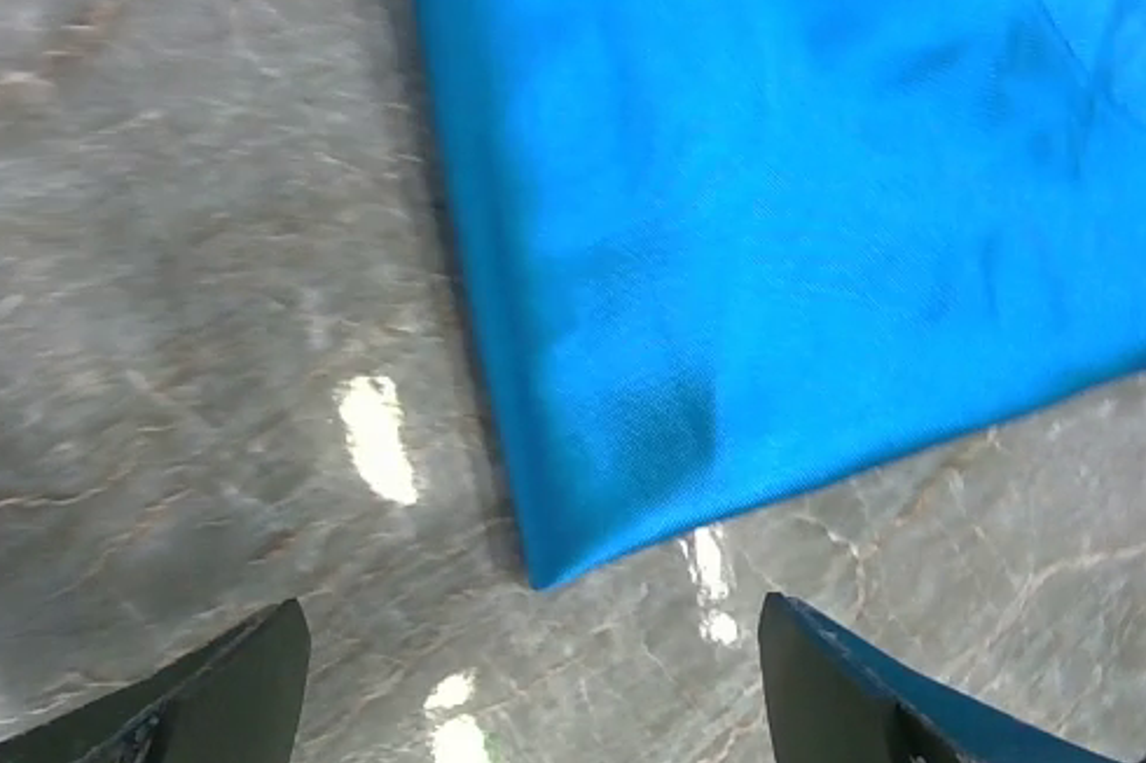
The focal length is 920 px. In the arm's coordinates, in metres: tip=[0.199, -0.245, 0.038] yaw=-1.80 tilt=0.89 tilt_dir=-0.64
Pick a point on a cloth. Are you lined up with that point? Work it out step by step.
Cloth: pixel (805, 214)
Spot straight below the gripper: (464, 597)
Error right in the picture ≈ 0.068 m
Error up in the picture ≈ 0.075 m
Picture right, in the arm's axes = (cos(yaw), sin(yaw)) = (cos(-1.80), sin(-1.80)) = (-0.227, -0.974)
Picture up, in the arm's axes = (-sin(yaw), cos(yaw)) = (0.974, -0.227)
Move = error right * picture right + error up * picture up = 0.068 * (-0.227, -0.974) + 0.075 * (0.974, -0.227) = (0.058, -0.083) m
Goal = tip + move = (0.199, -0.245) + (0.058, -0.083) = (0.257, -0.328) m
Distance to move = sqrt(0.058^2 + (-0.083)^2) = 0.101 m
Lined up (within 0.02 m)? 0.101 >= 0.02, so no
